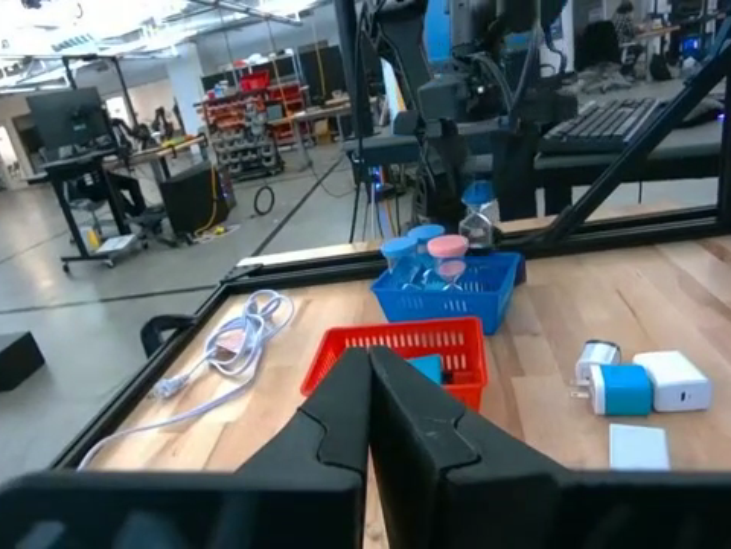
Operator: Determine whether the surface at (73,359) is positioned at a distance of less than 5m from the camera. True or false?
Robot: true
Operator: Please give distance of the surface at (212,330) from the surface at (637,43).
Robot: 5.07m
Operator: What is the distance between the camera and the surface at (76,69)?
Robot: 4.61m
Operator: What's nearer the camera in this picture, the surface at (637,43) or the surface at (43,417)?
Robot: the surface at (43,417)
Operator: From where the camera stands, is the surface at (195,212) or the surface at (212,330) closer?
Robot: the surface at (212,330)
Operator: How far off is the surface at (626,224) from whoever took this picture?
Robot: 0.70m
